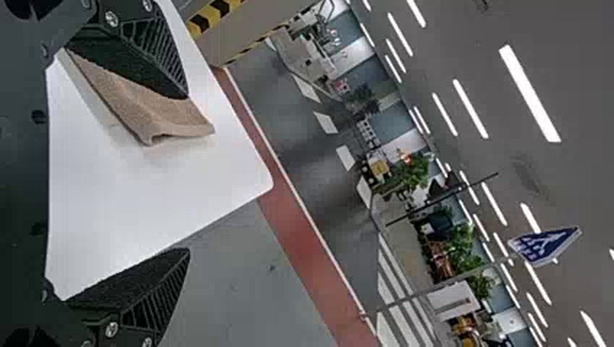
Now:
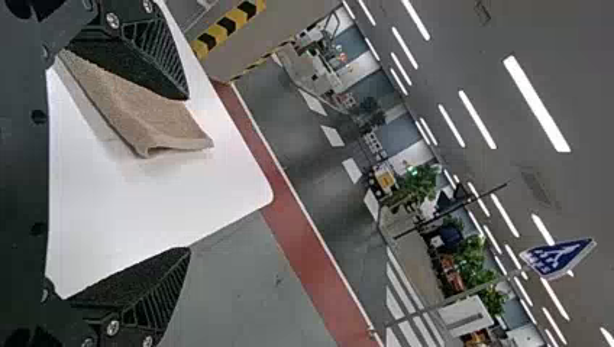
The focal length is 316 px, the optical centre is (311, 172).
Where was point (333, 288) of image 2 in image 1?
[326, 274]
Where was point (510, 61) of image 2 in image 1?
[505, 49]
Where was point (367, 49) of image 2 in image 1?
[361, 35]
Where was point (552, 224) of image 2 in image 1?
[539, 213]
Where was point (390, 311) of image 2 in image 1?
[381, 296]
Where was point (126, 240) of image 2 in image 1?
[133, 231]
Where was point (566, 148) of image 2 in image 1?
[557, 138]
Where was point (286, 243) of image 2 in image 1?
[280, 230]
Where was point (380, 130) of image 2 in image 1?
[373, 118]
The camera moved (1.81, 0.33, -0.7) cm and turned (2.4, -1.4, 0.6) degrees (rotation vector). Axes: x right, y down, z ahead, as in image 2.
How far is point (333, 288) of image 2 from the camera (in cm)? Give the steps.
Same point in image 1: (326, 274)
Lens distortion: small
With the camera's turn undone = (326, 274) rotated by (-2.4, 1.4, -0.6) degrees = (335, 289)
Disparity in x = 335 - 333 = 2 px, too small to triangulate
Depth ≈ 285.7 cm
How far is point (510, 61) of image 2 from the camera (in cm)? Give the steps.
Same point in image 1: (505, 49)
Lens distortion: small
With the camera's turn undone = (505, 49) rotated by (-2.4, 1.4, -0.6) degrees = (511, 60)
Disparity in x = 511 - 510 = 1 px, too small to triangulate
Depth ≈ 352.0 cm
